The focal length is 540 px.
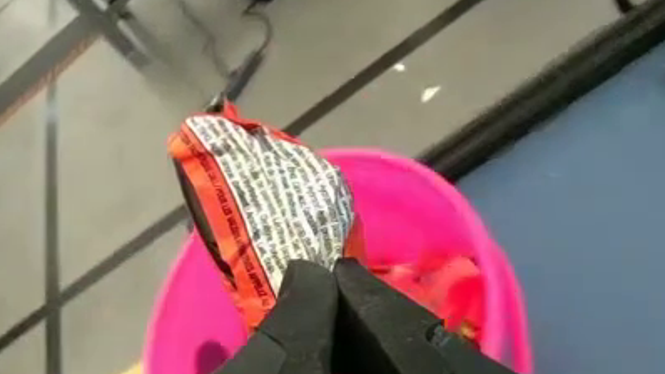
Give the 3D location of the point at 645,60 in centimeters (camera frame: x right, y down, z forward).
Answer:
(18.0, -7.3, 33.2)

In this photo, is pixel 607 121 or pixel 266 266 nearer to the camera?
pixel 266 266

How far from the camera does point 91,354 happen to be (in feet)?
5.26

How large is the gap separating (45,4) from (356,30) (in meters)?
2.82

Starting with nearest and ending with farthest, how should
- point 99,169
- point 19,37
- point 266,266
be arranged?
point 266,266 → point 99,169 → point 19,37

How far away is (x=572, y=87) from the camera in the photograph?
32.8cm

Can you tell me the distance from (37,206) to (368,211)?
238.0cm

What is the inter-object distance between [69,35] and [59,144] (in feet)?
3.35

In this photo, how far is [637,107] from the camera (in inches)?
12.52

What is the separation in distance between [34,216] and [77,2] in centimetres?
96.1

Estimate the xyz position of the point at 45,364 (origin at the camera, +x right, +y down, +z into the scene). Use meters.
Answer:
(-0.941, 0.585, 1.674)

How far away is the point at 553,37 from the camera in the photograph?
1504mm

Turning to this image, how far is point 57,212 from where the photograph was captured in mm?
2133

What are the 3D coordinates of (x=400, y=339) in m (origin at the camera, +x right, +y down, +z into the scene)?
(0.009, 0.020, 0.071)

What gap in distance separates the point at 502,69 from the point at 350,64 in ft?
1.69

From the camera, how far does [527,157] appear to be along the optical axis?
0.33 meters

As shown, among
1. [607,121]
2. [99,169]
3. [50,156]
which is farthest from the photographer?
[50,156]

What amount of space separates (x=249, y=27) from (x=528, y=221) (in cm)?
209.7

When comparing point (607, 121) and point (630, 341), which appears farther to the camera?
point (607, 121)

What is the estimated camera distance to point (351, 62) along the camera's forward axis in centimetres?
183.8

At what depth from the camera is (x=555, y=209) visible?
0.30 meters

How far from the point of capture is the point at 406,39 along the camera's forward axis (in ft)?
5.81

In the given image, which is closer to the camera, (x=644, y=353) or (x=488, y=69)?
(x=644, y=353)
